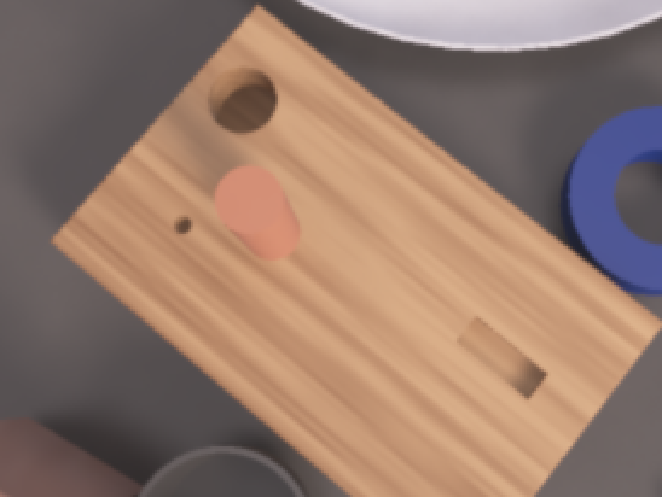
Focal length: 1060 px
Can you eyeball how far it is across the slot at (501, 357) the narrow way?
Around 0.4 inches
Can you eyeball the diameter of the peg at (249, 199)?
Around 0.7 inches
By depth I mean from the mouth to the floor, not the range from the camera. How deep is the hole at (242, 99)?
Around 0.9 inches
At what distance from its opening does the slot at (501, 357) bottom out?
Around 0.2 inches
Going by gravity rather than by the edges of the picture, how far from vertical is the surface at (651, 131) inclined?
Around 90 deg
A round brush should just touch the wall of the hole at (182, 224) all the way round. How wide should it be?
Around 0.2 inches
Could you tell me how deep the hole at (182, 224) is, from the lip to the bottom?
Around 0.3 inches
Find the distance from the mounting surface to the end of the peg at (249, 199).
Around 2.3 inches
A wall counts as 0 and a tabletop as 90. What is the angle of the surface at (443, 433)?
Around 90 deg
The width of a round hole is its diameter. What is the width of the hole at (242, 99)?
Around 0.9 inches
